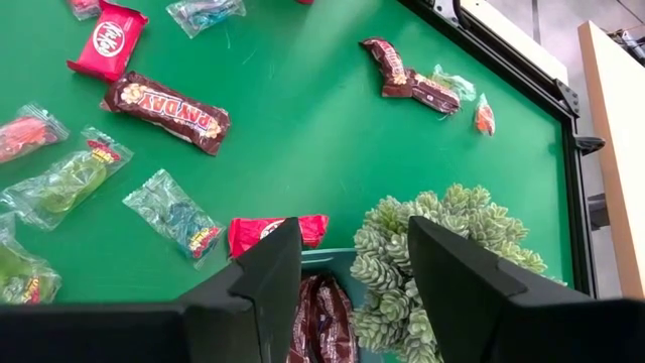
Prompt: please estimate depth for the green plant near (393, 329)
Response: The distance between the camera and the green plant near (393, 329) comes out to 20.8 cm.

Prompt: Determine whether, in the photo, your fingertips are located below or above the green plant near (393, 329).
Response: In the photo, the fingertips are above the green plant near (393, 329).

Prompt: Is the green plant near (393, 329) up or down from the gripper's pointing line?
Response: For pointing at the green plant near (393, 329), the required vertical shift in the end effector's frame is down.

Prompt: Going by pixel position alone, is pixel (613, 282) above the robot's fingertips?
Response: No.

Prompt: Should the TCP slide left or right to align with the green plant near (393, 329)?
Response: Relative to my fingers, the green plant near (393, 329) is on my right.

